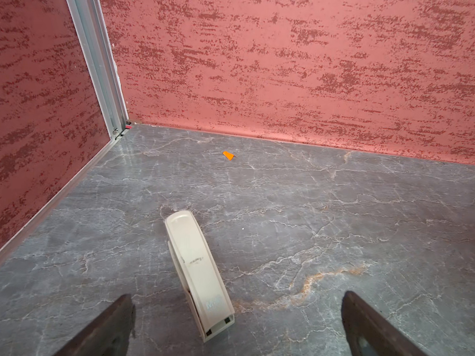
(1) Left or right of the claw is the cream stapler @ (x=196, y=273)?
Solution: left
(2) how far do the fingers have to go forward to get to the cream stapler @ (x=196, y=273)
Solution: 0.060m
